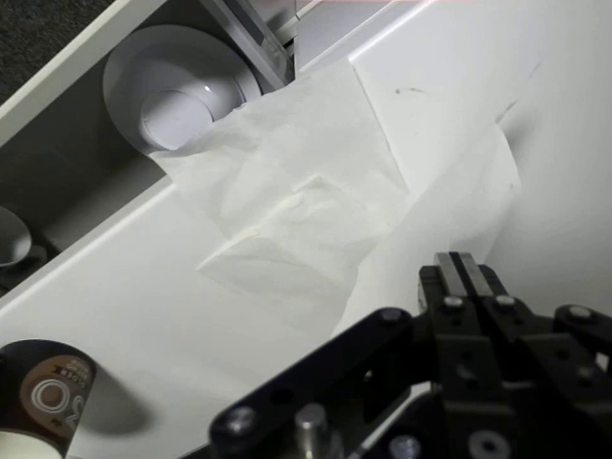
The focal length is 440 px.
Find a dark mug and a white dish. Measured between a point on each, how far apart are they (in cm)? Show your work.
Dark mug: at (27, 394), depth ~ 36.3 cm
White dish: at (135, 71), depth ~ 43.9 cm
Gap across the image ~ 30.1 cm
Depth gap = 43.9 - 36.3 = 7.6 cm
Distance = sqrt(gap across the image**2 + depth gap**2) = sqrt(30.1**2 + 7.6**2) = 31.0 cm
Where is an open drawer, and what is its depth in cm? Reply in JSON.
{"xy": [44, 85], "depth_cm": 33.2}
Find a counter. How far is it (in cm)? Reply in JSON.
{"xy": [126, 312], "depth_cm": 39.8}
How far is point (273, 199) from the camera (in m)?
0.345
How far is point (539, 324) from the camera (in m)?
0.118
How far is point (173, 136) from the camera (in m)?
0.456
